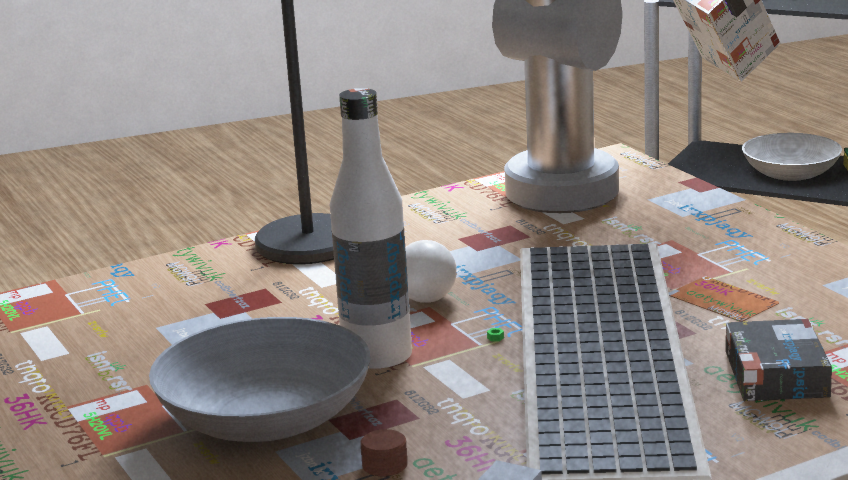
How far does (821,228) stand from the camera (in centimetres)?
357.1

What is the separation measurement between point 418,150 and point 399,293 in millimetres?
2859

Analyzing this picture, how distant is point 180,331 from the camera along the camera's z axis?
1.463m

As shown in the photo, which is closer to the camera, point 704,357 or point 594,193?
point 704,357

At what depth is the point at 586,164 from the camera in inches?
66.52

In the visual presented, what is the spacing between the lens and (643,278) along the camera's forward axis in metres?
1.472

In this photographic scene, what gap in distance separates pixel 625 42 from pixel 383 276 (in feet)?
11.628

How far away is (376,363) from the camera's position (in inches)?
53.96

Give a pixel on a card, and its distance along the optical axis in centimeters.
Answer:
(723,298), 146.1 centimeters

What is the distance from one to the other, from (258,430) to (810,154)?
55.04 inches

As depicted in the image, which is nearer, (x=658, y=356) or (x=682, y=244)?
(x=658, y=356)

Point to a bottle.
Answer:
(369, 237)

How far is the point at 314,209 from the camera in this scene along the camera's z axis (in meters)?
3.853

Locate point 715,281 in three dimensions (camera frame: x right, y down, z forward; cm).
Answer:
(26.6, 3.8, 149.6)

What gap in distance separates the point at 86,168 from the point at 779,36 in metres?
2.103

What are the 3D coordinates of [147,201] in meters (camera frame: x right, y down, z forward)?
(-0.669, -0.093, 3.967)

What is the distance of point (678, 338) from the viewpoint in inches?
53.72

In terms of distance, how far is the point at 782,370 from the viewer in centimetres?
127.2

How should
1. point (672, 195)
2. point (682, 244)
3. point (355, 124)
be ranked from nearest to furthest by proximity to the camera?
1. point (355, 124)
2. point (682, 244)
3. point (672, 195)
